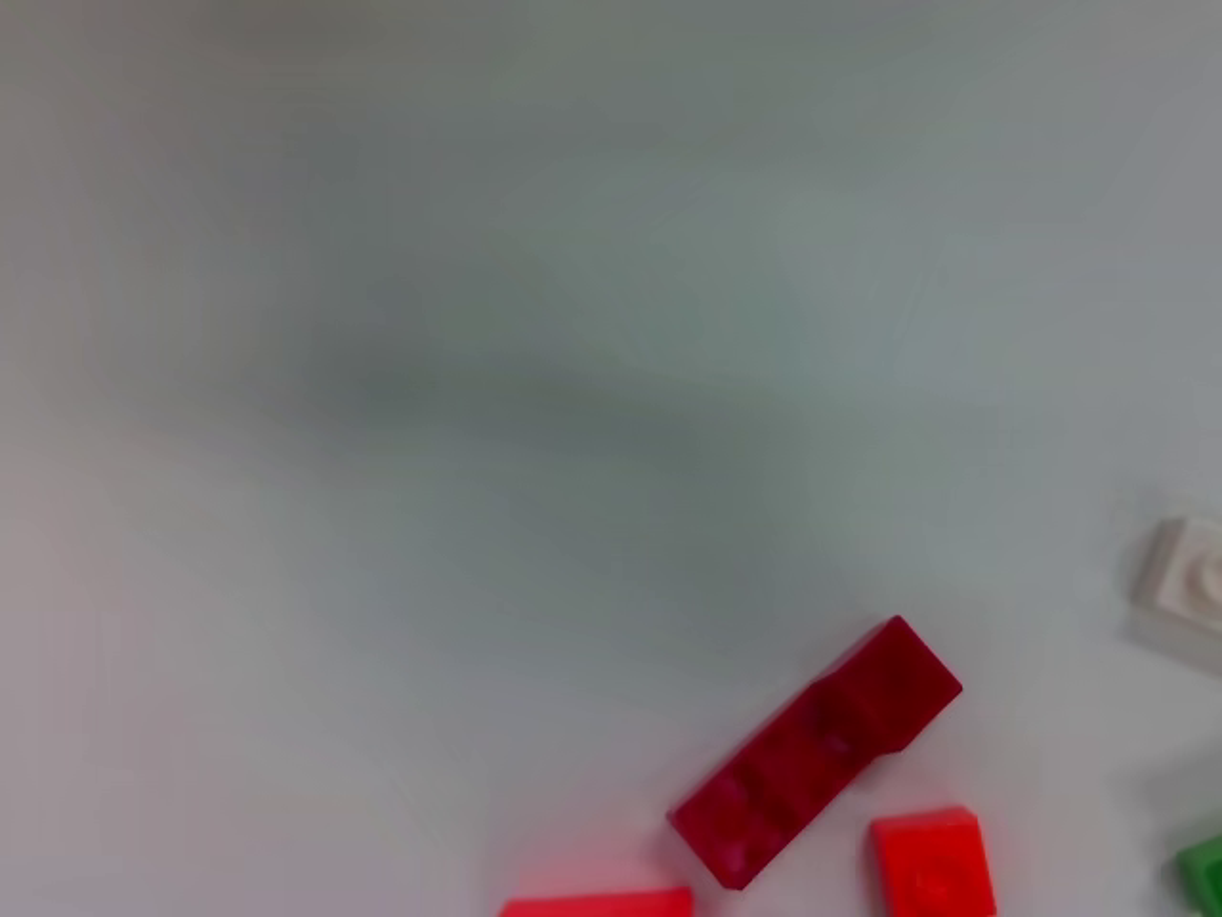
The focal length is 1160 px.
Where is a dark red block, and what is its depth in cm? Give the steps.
Location: (881, 696)
Opposite edges: (698, 854), (931, 651)
Apparent size = √((931 - 698)² + (854 - 651)²) = 309 px
True size ≈ 4.9 cm
Distance = focal length · true size / apparent size = 1160 · 4.9 / 309 = 18.4 cm
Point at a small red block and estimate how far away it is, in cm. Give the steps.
Location: (930, 854)
Opposite edges: (882, 877), (985, 859)
Apparent size = √((985 - 882)² + (877 - 859)²) = 105 px
True size ≈ 1.6 cm
Distance = focal length · true size / apparent size = 1160 · 1.6 / 105 = 17.7 cm
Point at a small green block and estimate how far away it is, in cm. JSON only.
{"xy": [1198, 860], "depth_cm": 18.3}
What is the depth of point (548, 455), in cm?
20.4
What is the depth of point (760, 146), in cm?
20.8
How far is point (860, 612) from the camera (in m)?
0.198
